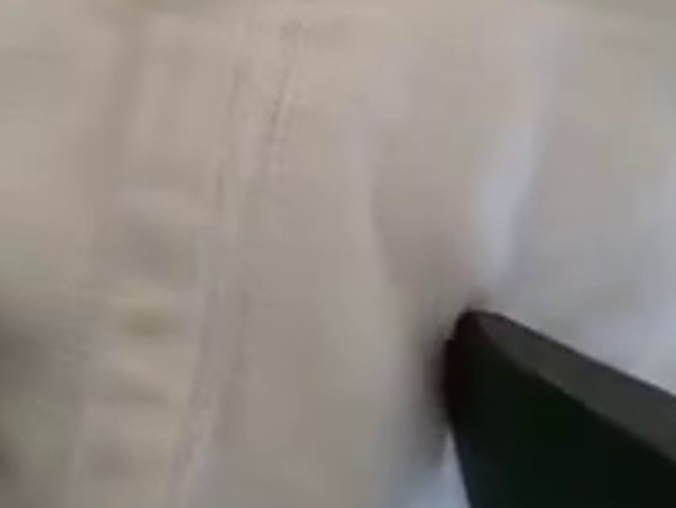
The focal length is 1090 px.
From where the picture was taken, the cloth at (186, 361) is about 0.10m away.
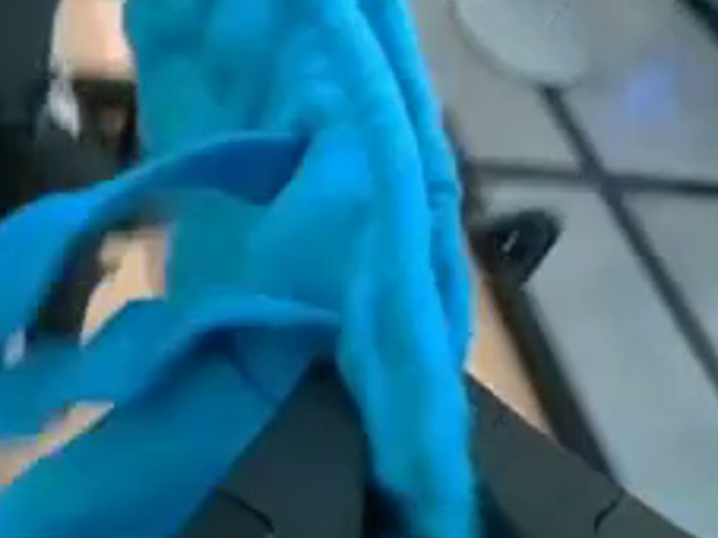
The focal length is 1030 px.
From where the picture was taken, the spot at pixel (574, 276) is about 2.22m away.
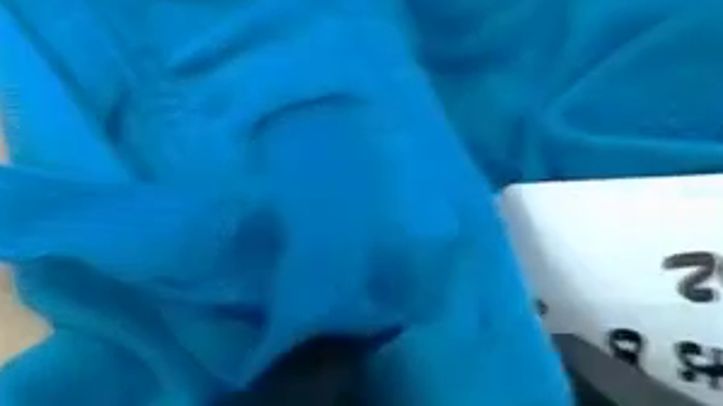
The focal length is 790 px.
From where the picture was taken, the garment at (402, 329) is about 0.09m away.
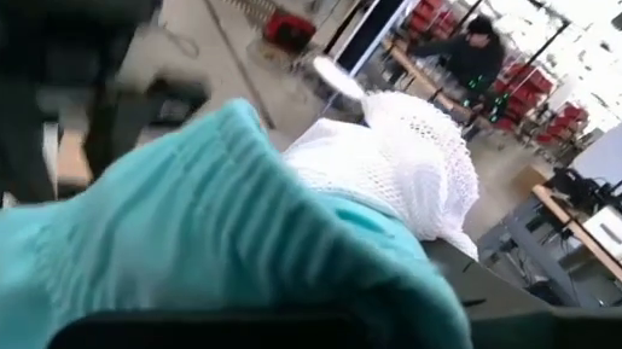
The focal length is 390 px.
From where the picture was taken, the spot at pixel (253, 83) is about 3.22m away.
